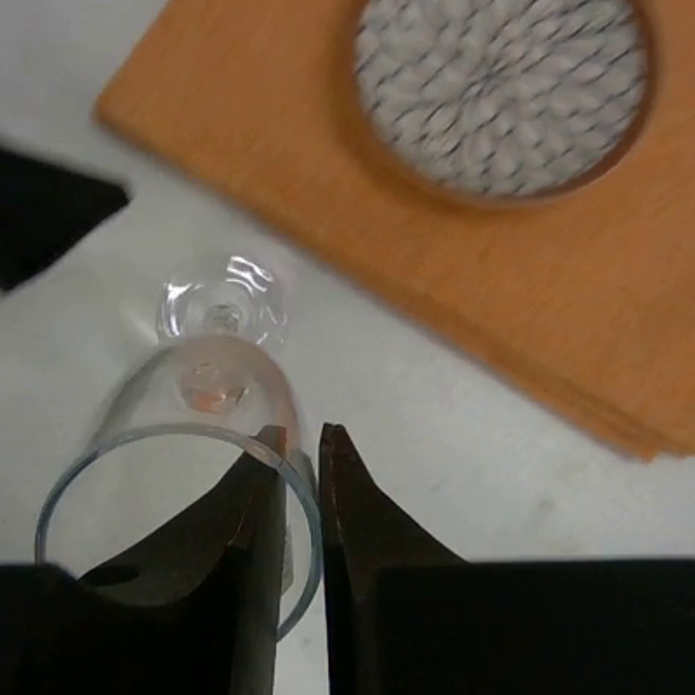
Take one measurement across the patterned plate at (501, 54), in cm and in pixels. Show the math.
True span ~ 18.8 cm
Opposite edges: (355, 65), (648, 71)
Span in the image = sqrt((648 - 355)**2 + (71 - 65)**2) = 293 px
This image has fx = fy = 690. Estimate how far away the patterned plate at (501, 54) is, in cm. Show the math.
Depth = focal length * true span / span in the image = 690 * 18.8 / 293 = 44.3 cm
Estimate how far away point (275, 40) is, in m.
0.463
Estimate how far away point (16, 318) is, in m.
0.447
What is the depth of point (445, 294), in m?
0.431
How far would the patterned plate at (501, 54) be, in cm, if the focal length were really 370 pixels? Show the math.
Depth = focal length * true span / span in the image = 370 * 18.8 / 293 = 23.7 cm
